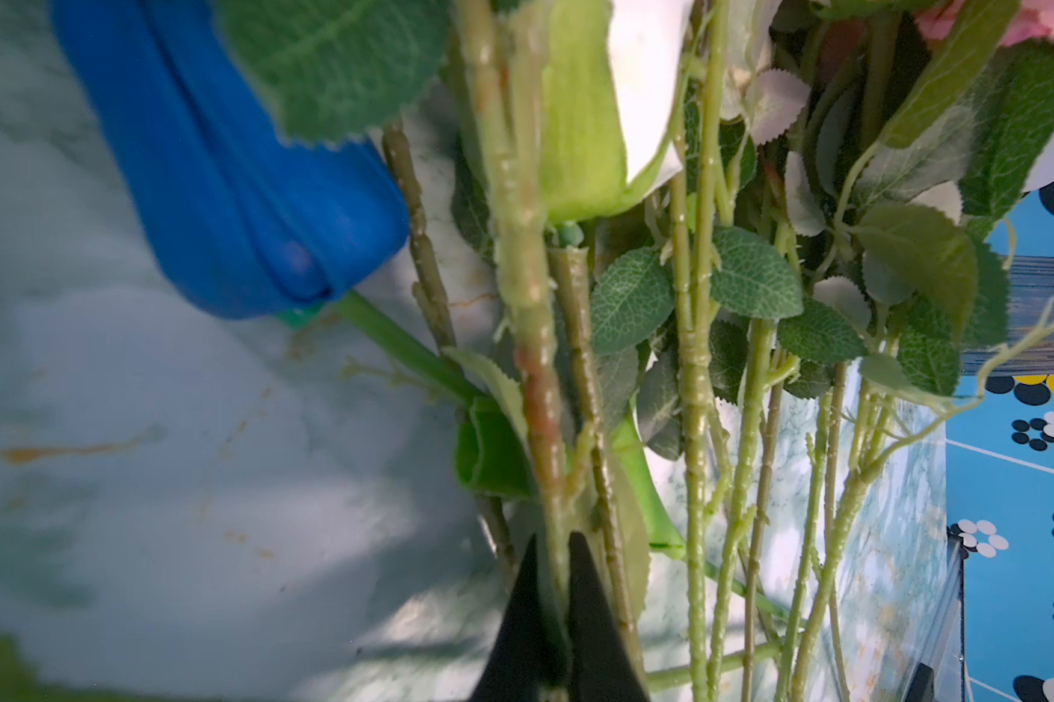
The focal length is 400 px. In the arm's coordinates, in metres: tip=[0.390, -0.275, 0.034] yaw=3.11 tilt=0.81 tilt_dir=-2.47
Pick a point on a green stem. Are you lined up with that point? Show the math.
Green stem: pixel (403, 344)
Where the gripper would land if lowered vertically: (511, 529)
Gap right in the image ~ -0.030 m
Gap up in the image ~ 0.046 m
Image right, in the arm's axes = (cos(yaw), sin(yaw)) = (cos(3.11), sin(3.11)) = (-1.000, 0.032)
Image up, in the arm's axes = (-sin(yaw), cos(yaw)) = (-0.032, -1.000)
Move = gap right * image right + gap up * image up = -0.030 * (-1.000, 0.032) + 0.046 * (-0.032, -1.000) = (0.029, -0.047) m
Target = tip + move = (0.390, -0.275) + (0.029, -0.047) = (0.419, -0.322) m
Length of the move = sqrt(0.029**2 + (-0.047)**2) = 0.055 m
Lined up (within 0.02 m)? 0.055 >= 0.02, so no
